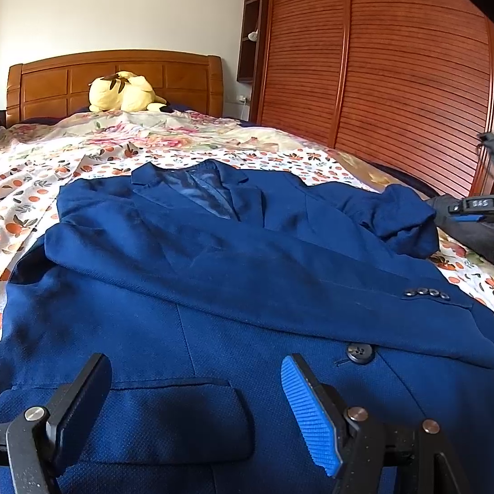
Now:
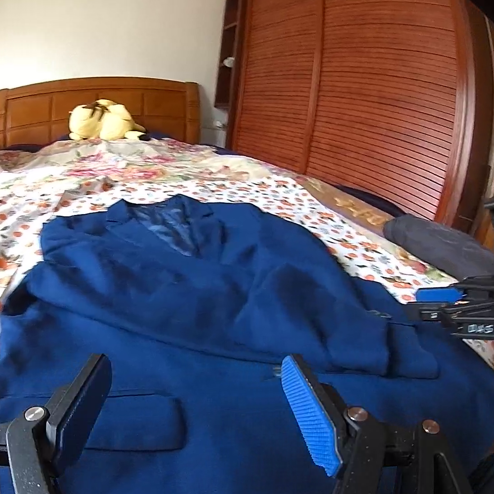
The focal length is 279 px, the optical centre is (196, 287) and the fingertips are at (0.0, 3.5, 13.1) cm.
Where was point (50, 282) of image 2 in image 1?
[70, 246]
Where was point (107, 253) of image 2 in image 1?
[137, 213]
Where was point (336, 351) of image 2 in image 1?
[390, 333]
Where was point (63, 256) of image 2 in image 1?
[85, 217]
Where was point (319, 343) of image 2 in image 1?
[373, 322]
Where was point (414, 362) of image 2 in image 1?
[477, 349]
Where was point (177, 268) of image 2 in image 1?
[217, 232]
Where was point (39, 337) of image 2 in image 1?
[53, 310]
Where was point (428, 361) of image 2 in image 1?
[490, 348]
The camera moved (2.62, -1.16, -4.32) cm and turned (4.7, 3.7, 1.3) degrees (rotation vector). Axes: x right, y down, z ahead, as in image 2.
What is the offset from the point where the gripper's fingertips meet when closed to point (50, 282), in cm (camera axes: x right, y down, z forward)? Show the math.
Match in image 1: (70, 246)
Lens distortion: too large to triangulate
Estimated depth ≈ 26.2 cm
Right of the camera ≈ -15.2 cm
Down from the camera ≈ -0.5 cm
From the fingertips = (right, down, depth) - fingertips = (-15.2, -0.5, 26.2) - (0.0, 3.5, 13.1) = (-15.2, -4.0, 13.1) cm
Between the fingers? no
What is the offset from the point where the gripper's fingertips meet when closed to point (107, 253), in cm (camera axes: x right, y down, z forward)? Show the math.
Match in image 1: (137, 213)
Lens distortion: too large to triangulate
Estimated depth ≈ 32.9 cm
Right of the camera ≈ -11.0 cm
Down from the camera ≈ -4.3 cm
From the fingertips = (right, down, depth) - fingertips = (-11.0, -4.3, 32.9) - (0.0, 3.5, 13.1) = (-11.0, -7.8, 19.8) cm
Between the fingers? no
